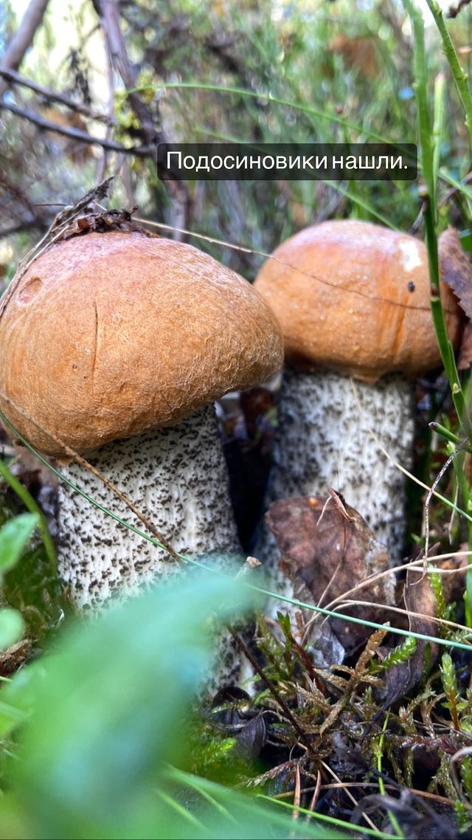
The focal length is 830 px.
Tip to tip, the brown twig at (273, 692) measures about 4.2cm.
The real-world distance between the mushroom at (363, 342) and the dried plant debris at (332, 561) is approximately 7.2cm.
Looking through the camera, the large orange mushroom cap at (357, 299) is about 27.3cm away.
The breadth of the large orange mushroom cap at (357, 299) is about 7.0cm.
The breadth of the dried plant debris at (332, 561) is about 3.1cm.
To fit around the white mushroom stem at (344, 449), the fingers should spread 5.1cm.
